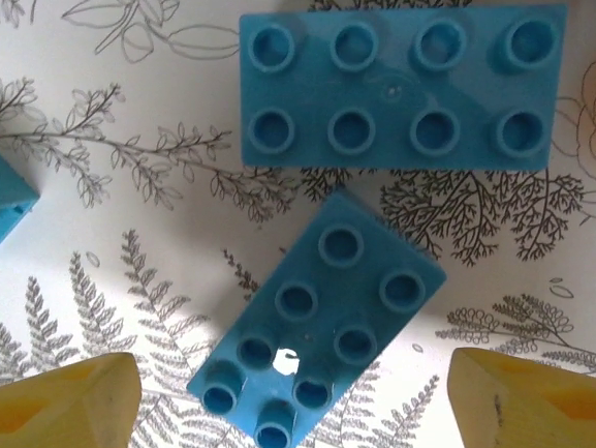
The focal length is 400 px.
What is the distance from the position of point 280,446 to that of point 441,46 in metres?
0.097

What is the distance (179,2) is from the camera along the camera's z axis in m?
0.100

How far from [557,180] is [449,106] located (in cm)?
4.1

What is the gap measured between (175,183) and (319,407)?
2.68 inches

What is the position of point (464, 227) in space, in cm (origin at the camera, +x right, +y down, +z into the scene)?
(4.3, 0.1, 10.4)

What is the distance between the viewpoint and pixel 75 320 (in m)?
0.124

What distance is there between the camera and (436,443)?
11.9 cm

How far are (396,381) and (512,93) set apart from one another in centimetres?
8.1

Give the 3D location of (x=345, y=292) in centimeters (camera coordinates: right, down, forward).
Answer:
(1.1, 1.5, 9.0)

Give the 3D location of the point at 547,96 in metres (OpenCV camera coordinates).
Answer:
(0.048, -0.024, 0.077)

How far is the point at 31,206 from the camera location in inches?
4.56

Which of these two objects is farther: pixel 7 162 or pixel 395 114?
pixel 7 162

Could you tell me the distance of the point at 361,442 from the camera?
121 mm

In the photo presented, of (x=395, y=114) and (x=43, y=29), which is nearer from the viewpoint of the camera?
(x=395, y=114)

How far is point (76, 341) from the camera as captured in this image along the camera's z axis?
12.5 cm

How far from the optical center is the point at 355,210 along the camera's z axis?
0.088 metres

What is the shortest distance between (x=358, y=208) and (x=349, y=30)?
0.118 ft

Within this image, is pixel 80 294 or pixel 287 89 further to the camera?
pixel 80 294

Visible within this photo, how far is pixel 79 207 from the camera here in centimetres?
11.5

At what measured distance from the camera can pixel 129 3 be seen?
101 mm

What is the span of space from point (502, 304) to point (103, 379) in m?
0.097
